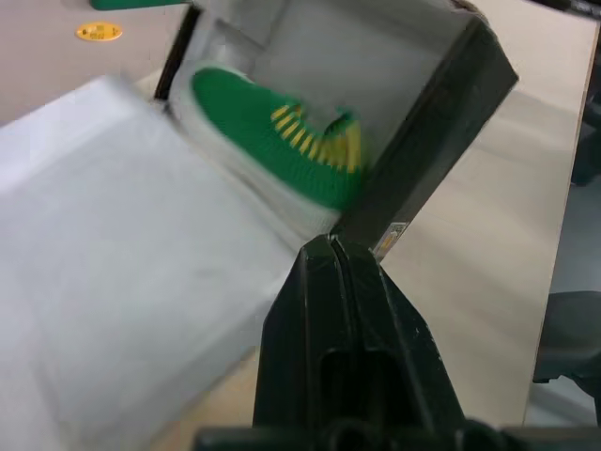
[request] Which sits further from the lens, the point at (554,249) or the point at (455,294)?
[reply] the point at (554,249)
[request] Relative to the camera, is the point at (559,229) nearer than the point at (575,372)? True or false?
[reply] true
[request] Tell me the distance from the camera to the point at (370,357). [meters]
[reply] 0.060 metres
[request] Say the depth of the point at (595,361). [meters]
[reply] 0.352 metres
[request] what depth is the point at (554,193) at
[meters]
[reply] 0.295 metres
